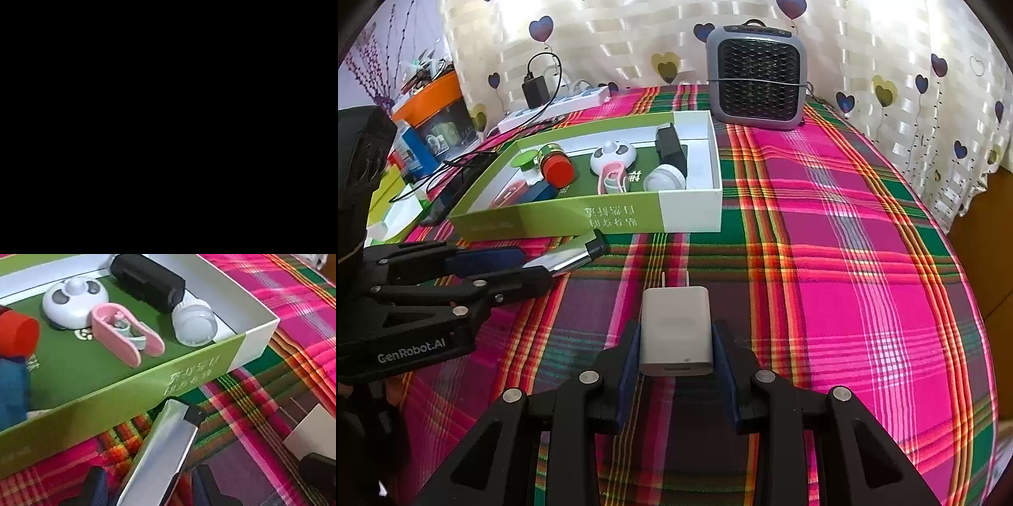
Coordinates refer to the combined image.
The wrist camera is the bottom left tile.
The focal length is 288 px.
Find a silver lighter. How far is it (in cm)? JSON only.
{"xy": [156, 472], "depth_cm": 12.4}
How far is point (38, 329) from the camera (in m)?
0.16
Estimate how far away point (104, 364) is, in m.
0.17
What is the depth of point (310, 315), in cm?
23.9
